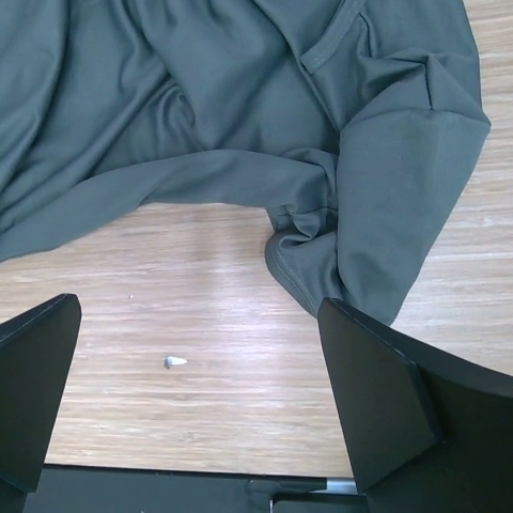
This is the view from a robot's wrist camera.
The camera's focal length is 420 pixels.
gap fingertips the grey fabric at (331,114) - 19 centimeters
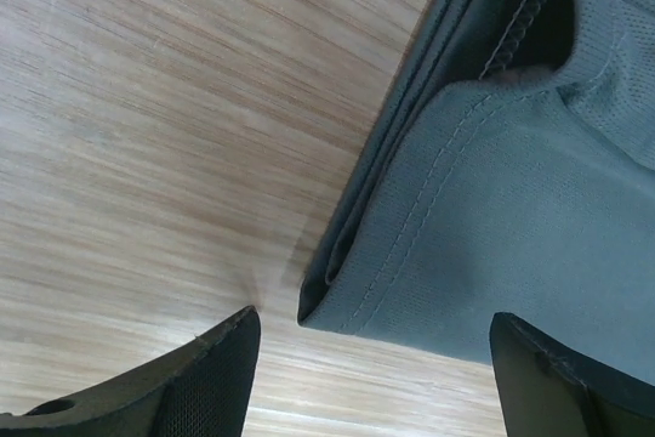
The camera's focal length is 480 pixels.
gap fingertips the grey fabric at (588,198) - 8 centimeters
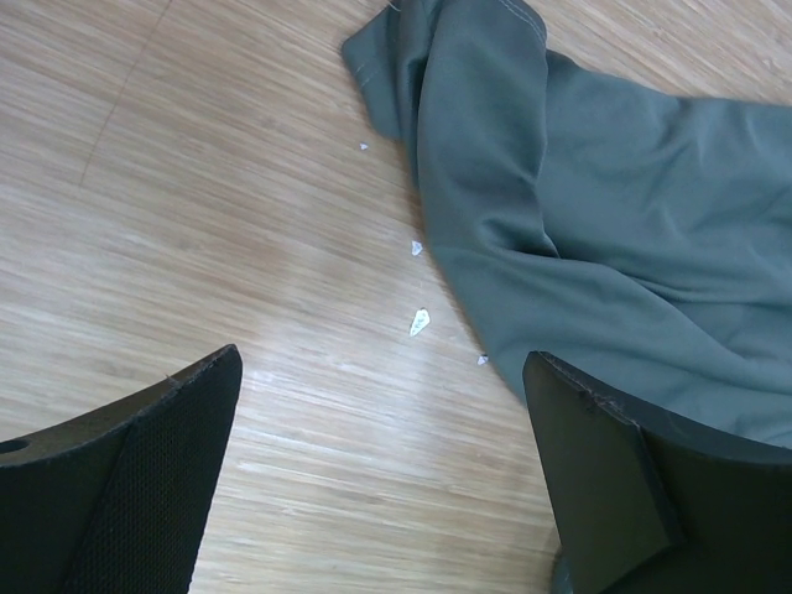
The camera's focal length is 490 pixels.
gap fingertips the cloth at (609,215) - 19 centimeters
